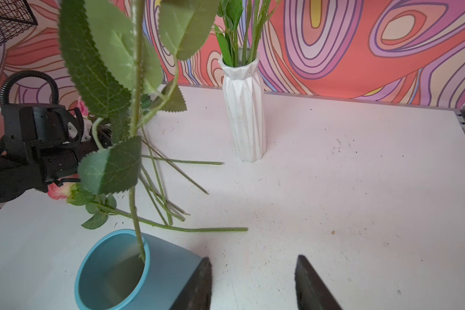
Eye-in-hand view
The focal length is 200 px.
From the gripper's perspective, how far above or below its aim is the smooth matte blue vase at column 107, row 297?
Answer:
13.7 cm down
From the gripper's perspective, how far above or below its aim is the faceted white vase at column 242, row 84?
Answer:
3.5 cm up
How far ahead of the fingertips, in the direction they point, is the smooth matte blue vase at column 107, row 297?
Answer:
6.3 cm
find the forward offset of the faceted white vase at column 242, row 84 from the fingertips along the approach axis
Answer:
30.4 cm
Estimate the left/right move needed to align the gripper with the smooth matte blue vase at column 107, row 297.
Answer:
15.7 cm to the left
